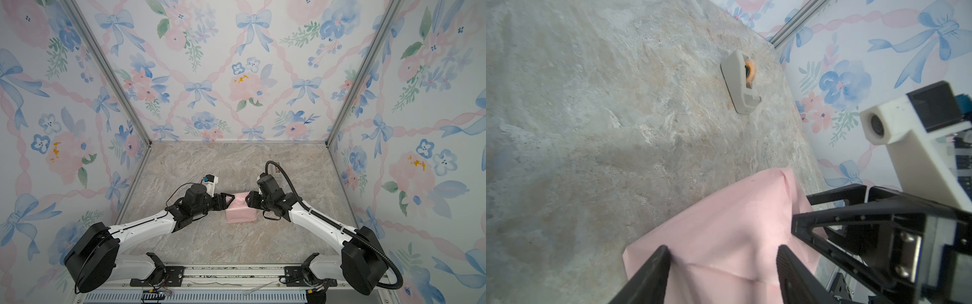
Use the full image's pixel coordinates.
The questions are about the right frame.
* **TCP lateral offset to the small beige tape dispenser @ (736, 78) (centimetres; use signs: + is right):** +3
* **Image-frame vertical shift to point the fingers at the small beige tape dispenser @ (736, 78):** up
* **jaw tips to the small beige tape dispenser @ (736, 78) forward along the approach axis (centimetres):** 33
